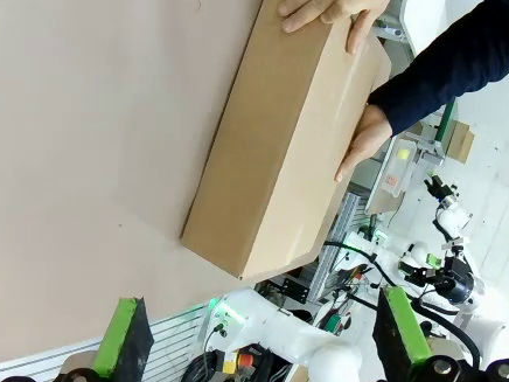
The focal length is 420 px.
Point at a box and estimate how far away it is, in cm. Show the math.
Location: (267, 200)
Endpoints: (236, 276), (330, 24)
Apparent size = sqrt((330 - 236)^2 + (276 - 24)^2) = 269 px
Actual size ≈ 32.0 cm
Distance from the camera = focal length * actual size / apparent size = 420 * 32.0 / 269 = 50.0 cm
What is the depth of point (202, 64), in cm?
46.4
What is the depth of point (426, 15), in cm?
124.6
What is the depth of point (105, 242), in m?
0.446
